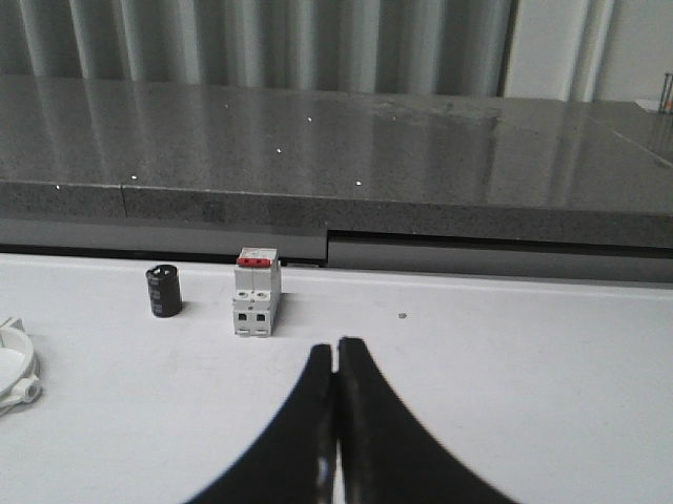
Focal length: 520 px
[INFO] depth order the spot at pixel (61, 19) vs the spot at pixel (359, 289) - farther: The spot at pixel (61, 19)
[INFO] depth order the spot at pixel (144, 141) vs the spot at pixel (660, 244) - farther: The spot at pixel (144, 141)
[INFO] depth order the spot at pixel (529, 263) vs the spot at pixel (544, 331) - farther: The spot at pixel (529, 263)
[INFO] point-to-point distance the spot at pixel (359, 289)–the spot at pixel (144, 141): 38.1 cm
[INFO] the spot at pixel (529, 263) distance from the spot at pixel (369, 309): 20.7 cm
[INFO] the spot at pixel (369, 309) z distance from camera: 55.1 cm
